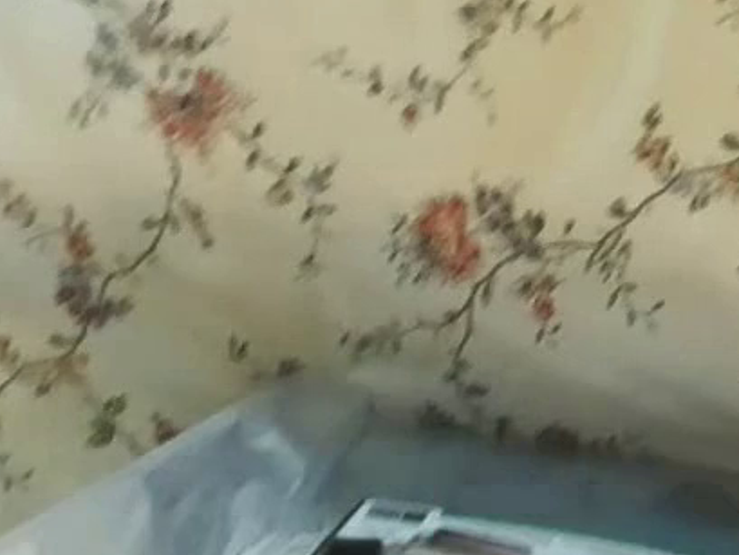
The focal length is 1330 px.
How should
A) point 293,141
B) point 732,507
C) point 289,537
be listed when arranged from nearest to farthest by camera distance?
point 289,537, point 732,507, point 293,141

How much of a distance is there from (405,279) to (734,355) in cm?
14.6

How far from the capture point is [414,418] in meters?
0.600

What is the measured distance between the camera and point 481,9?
0.540 meters

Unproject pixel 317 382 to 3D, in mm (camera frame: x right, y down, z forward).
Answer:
(-24, 49, 614)

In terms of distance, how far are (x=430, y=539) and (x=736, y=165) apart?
0.203 meters

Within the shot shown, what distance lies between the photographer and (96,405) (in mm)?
645

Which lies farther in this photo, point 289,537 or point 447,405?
point 447,405

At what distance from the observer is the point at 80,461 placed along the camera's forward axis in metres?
0.651

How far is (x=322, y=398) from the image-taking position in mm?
601

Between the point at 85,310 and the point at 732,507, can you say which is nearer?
the point at 732,507

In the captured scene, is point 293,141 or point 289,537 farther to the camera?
point 293,141

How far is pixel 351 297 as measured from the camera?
59.3 centimetres

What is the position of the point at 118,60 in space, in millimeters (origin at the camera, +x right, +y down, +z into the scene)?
(-106, -91, 593)

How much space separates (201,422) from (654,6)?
28.0 cm

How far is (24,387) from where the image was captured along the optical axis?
2.127 feet

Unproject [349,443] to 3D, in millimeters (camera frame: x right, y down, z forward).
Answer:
(-8, 70, 555)

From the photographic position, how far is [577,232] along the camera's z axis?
0.553 m

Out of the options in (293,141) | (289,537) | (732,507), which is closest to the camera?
(289,537)

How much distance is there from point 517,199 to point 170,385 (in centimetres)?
19.2

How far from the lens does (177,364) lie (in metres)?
0.629

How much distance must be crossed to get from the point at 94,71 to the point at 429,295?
0.565ft

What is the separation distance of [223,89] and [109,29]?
2.15 inches
